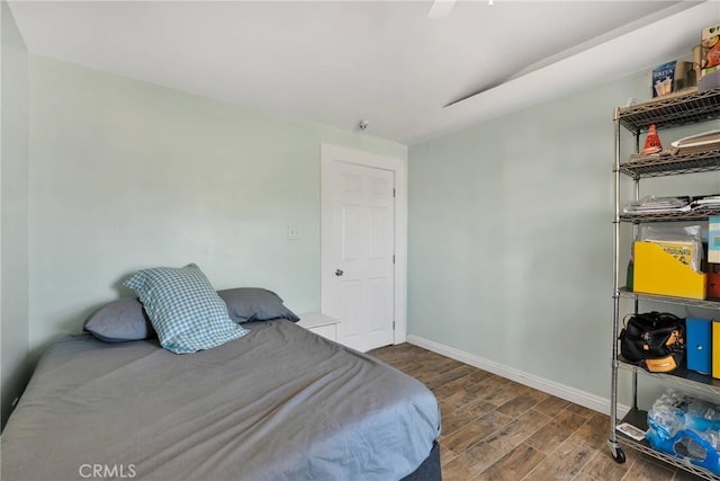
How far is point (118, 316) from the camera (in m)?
1.73
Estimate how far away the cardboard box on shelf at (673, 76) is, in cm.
169.1
